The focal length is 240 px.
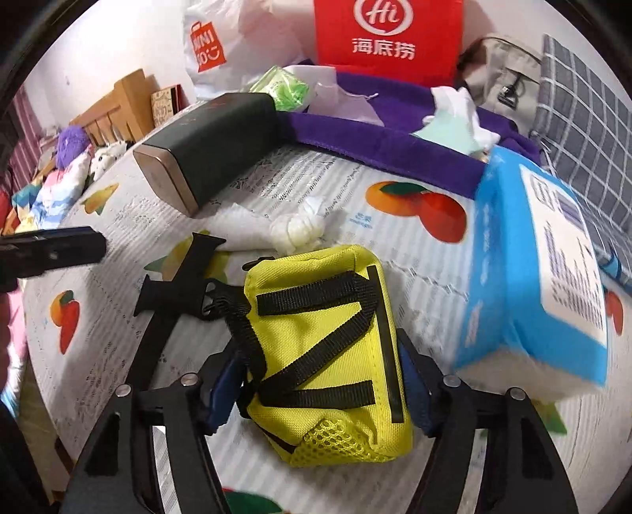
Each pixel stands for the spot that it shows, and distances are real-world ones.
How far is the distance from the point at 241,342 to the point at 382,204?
0.453ft

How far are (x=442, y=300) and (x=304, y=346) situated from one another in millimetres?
87

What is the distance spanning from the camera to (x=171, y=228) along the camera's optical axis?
0.18m

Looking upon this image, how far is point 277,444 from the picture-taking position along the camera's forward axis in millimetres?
83

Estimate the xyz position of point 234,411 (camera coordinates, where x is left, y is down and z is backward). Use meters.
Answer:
(0.044, 0.073, -0.103)

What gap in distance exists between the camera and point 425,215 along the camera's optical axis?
16.8cm

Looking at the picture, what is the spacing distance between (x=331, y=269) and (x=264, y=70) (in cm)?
39.1

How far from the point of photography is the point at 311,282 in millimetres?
118

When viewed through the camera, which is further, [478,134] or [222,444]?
[478,134]

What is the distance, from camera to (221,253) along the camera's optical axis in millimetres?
157

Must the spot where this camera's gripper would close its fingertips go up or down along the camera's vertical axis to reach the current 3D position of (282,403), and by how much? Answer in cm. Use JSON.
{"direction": "down", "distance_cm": 2.0}

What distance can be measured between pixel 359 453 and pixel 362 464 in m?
0.03

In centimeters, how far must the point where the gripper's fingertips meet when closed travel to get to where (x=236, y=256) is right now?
7.8

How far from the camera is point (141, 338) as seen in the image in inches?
4.88

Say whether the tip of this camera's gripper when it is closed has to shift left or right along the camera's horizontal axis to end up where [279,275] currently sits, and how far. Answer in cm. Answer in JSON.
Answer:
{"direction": "left", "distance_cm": 2.1}

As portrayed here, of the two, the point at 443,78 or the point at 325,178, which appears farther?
the point at 443,78

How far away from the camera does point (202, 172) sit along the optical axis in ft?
0.54

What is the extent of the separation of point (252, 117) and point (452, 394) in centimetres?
22.9

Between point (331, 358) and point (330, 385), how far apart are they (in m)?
0.01

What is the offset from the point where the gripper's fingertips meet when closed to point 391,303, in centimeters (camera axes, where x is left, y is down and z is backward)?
(-3.9, -1.7, -0.5)

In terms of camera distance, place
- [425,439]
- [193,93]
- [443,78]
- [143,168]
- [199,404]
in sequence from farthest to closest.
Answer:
[193,93], [443,78], [143,168], [425,439], [199,404]

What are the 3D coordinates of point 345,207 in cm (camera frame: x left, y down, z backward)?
(-1.8, -4.5, -17.5)

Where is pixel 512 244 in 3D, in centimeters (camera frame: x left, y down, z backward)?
(-8.7, -1.1, -8.5)

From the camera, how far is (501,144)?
20.4 cm

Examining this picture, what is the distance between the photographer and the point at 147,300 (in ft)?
0.44

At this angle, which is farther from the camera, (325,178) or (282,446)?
(325,178)

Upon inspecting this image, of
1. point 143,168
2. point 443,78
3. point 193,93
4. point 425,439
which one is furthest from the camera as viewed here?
point 193,93
